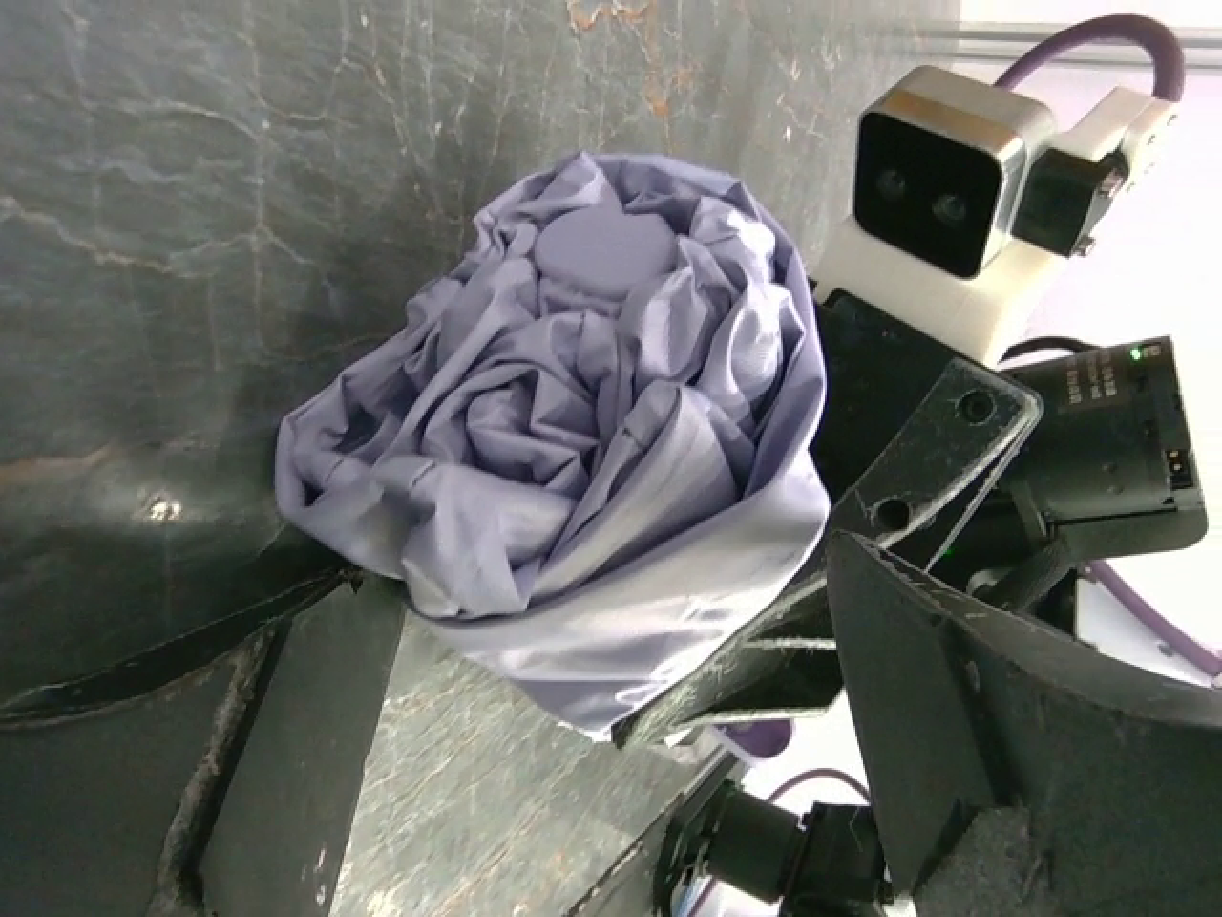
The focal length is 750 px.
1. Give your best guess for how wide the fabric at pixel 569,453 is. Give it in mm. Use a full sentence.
The fabric at pixel 569,453 is roughly 79 mm across.
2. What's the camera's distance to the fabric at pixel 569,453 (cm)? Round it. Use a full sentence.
From where the picture was taken, the fabric at pixel 569,453 is about 10 cm away.
